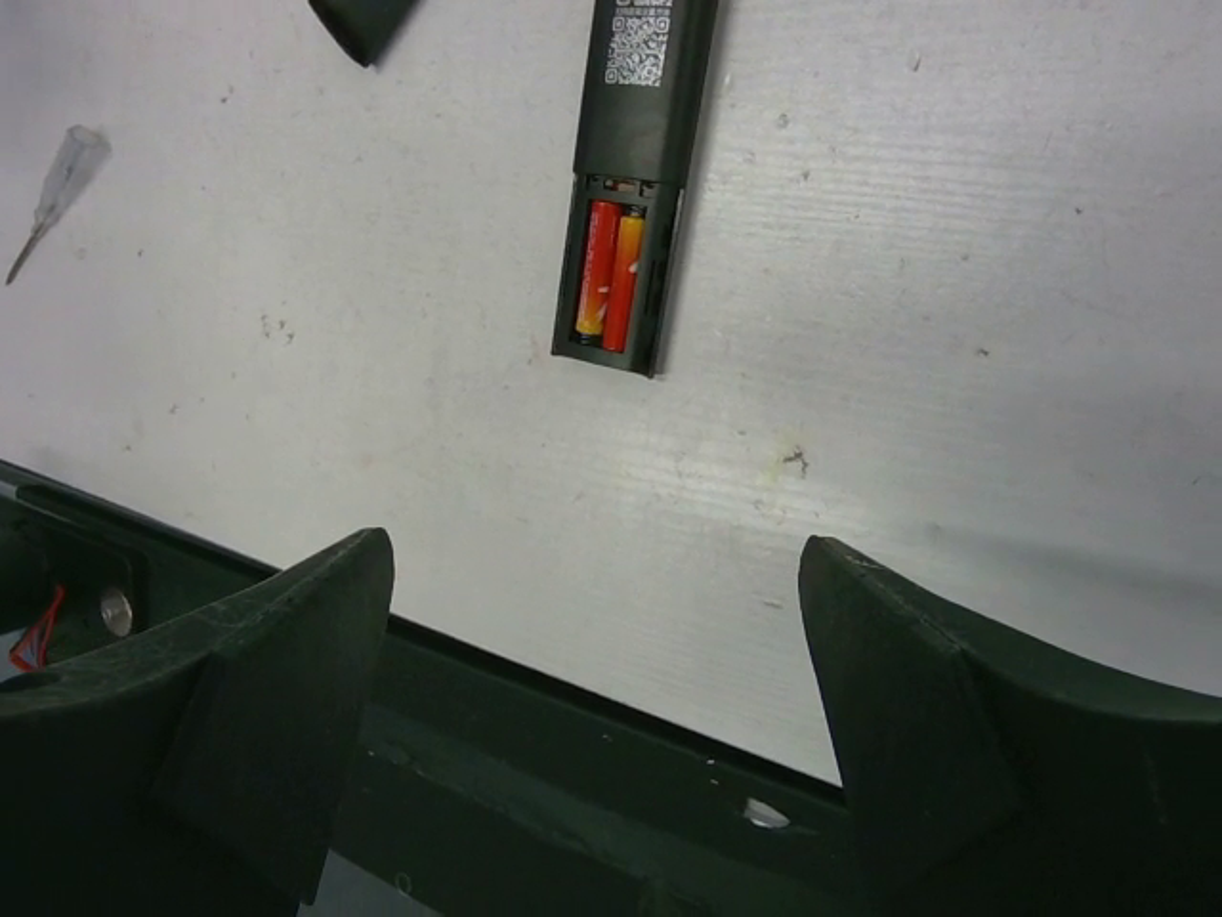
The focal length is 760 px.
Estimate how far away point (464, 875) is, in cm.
33.8
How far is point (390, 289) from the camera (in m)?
0.30
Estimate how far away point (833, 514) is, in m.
0.23
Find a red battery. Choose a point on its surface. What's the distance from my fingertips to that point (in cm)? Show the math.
Where the fingertips would meet: at (592, 550), depth ≈ 14.9 cm
Red battery: at (604, 214), depth ≈ 23.9 cm
Forward = object depth − fingertip depth = 23.9 − 14.9 = 9.0 cm
Right of the fingertips ≈ 0.2 cm
Down from the fingertips ≈ -9.5 cm
Distance = √(forward² + right² + down²) = √(9.0² + 0.2² + (-9.5)²) = 13.1 cm
